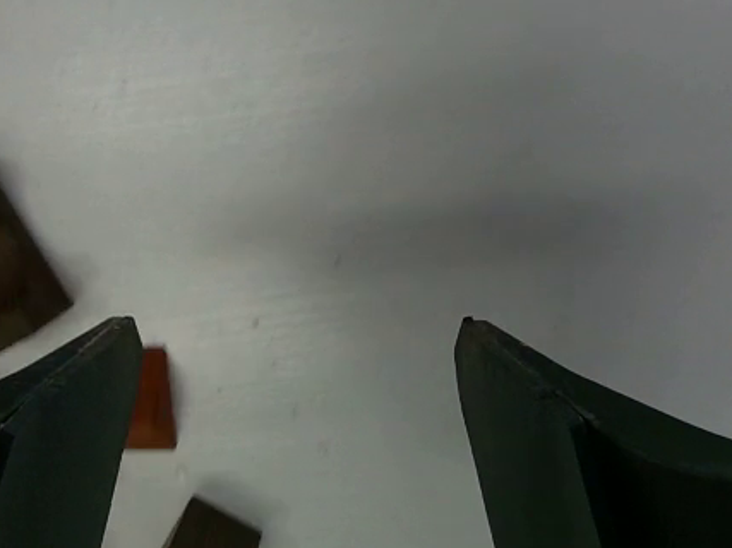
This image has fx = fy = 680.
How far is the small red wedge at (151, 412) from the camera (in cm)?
24.4
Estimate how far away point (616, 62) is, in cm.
20.3
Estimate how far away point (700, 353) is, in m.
0.218
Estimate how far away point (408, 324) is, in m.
0.226
